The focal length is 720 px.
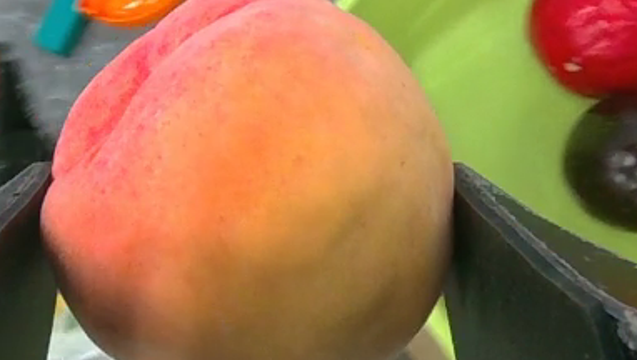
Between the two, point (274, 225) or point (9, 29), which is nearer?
point (274, 225)

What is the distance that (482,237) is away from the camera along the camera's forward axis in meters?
0.12

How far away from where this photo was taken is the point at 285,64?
0.353 ft

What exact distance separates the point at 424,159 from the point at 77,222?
0.184 ft

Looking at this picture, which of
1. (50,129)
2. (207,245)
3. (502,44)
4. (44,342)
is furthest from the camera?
(50,129)

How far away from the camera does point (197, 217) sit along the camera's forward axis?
4.02 inches

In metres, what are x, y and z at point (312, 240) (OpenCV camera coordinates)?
(-0.001, 0.008, 0.105)

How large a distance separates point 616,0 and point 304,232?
0.905 feet

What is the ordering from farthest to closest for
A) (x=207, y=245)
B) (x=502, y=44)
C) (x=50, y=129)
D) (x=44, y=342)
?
(x=50, y=129) → (x=502, y=44) → (x=44, y=342) → (x=207, y=245)

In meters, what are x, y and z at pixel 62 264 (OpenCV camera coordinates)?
(-0.041, 0.013, 0.114)

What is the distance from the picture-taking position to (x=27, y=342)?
11.3 centimetres

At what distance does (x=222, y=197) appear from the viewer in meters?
0.10

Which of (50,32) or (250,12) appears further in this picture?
(50,32)

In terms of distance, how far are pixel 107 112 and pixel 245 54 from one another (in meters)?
0.03

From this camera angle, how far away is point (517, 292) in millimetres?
104

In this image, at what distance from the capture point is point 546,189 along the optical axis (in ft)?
1.26

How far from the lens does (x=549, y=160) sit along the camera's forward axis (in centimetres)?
38.6

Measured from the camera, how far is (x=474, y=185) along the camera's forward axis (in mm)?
129

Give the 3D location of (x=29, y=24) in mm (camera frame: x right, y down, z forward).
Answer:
(-204, -109, 483)

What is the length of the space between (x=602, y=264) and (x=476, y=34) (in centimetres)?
32.9

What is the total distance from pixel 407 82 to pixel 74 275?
0.06m

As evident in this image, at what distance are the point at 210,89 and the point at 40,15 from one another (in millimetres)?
430

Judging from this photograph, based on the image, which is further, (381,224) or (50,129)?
(50,129)
